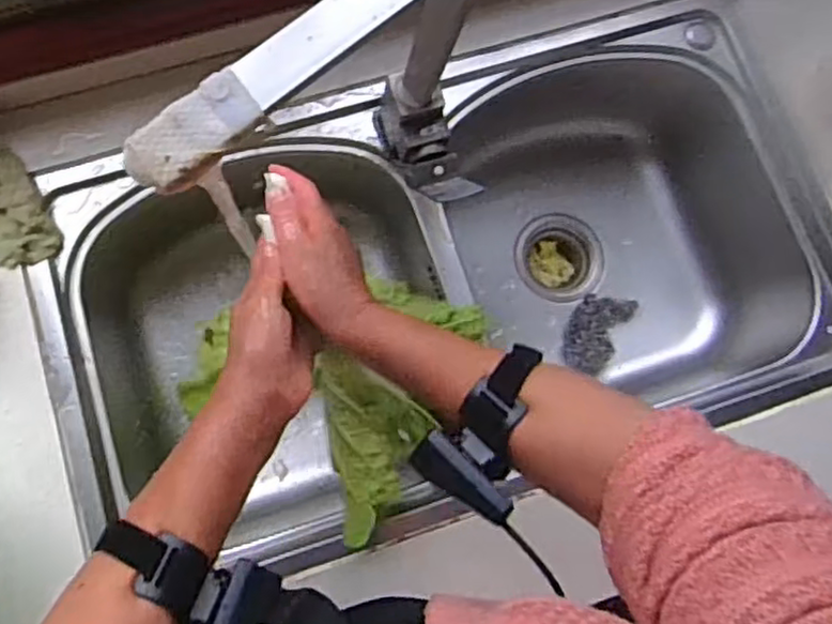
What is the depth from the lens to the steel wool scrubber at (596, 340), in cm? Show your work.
Opposite edges: (613, 297), (574, 369)
Physical span across the view ≈ 9.7 cm
Apparent span = √((613 − 574)² + (369 − 297)²) = 82 px
Focal length ≈ 720 px
Depth = focal length × physical span ÷ apparent span = 720 × 9.7 ÷ 82 = 85.2 cm
